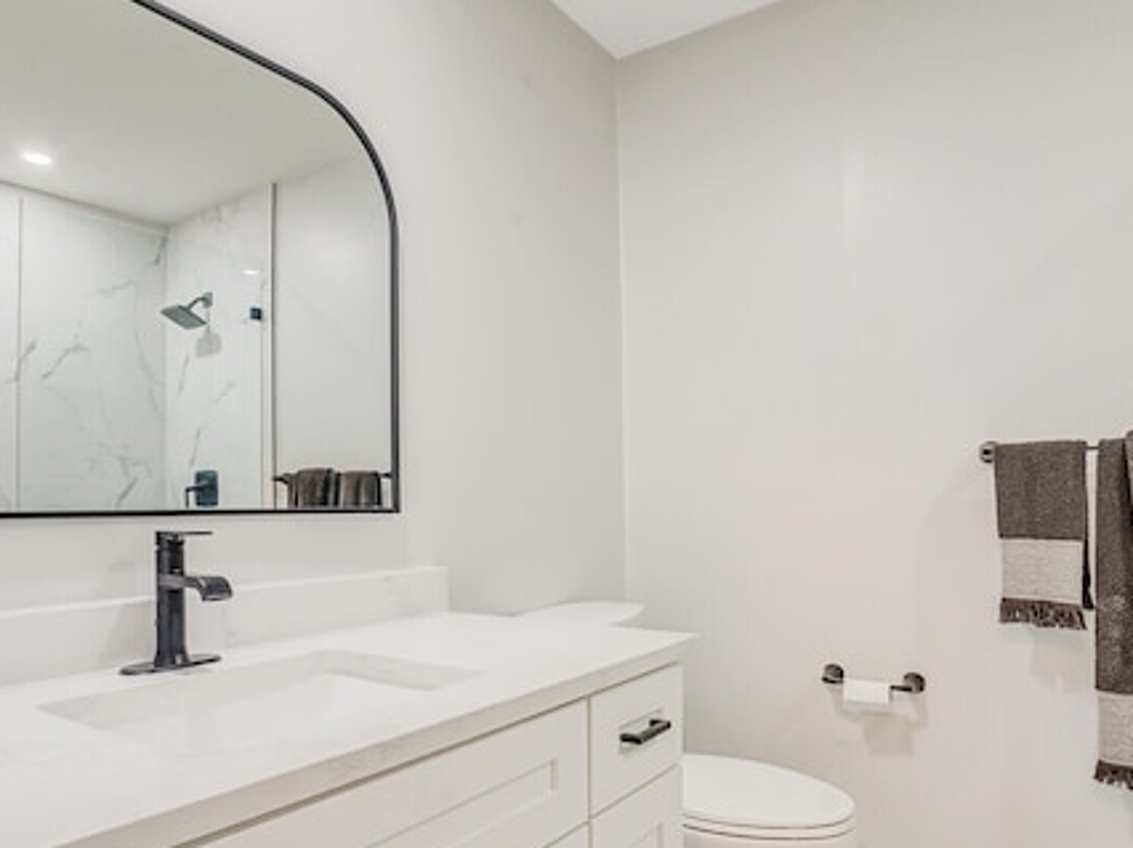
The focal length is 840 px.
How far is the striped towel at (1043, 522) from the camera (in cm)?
172.5
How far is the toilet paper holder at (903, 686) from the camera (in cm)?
193.9
